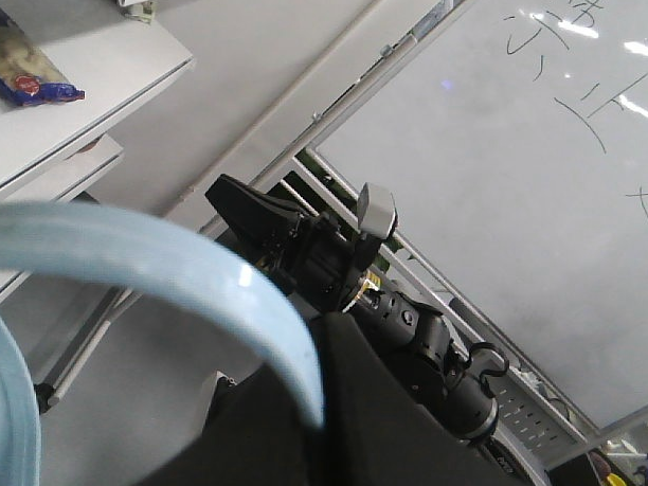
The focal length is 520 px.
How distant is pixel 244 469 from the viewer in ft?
0.207

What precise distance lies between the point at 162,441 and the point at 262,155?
0.791 meters

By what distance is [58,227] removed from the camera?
0.233 feet

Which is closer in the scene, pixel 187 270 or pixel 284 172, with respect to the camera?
pixel 187 270

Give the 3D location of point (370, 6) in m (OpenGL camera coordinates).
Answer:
(0.111, 0.568, -1.235)

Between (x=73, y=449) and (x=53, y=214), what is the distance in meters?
1.313

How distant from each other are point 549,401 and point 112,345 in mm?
1157

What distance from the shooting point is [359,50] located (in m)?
1.284

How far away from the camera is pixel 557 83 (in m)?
1.030

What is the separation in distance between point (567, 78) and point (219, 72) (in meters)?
0.800

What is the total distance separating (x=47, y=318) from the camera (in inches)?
52.15

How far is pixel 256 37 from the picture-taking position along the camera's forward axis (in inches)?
49.65

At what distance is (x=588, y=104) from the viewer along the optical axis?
3.416ft

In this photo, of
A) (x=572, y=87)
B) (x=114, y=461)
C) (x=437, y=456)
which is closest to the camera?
(x=437, y=456)

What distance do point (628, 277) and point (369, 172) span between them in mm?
623

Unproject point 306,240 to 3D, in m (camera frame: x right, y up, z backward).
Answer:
(-0.014, 0.002, -0.426)

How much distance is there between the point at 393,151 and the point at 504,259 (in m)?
0.361

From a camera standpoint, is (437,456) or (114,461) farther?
(114,461)

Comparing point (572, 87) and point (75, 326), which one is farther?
point (75, 326)

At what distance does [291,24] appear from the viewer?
1.250 metres

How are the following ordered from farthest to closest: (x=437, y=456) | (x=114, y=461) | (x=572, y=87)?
(x=114, y=461), (x=572, y=87), (x=437, y=456)

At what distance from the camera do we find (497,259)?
120.6 centimetres

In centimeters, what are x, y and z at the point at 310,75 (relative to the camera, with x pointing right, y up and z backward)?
(-3.4, 42.9, -131.8)
